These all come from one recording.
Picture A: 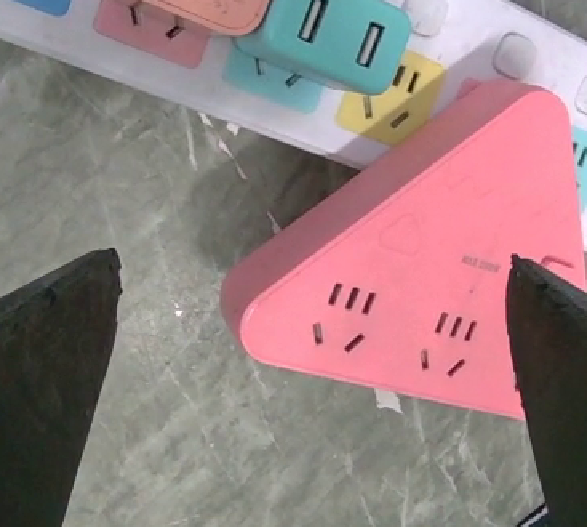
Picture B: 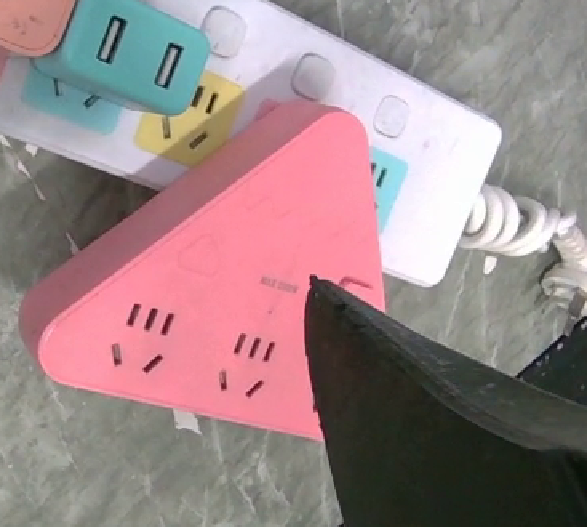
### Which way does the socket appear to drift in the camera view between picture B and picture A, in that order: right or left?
right

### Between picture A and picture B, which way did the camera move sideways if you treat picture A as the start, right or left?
right

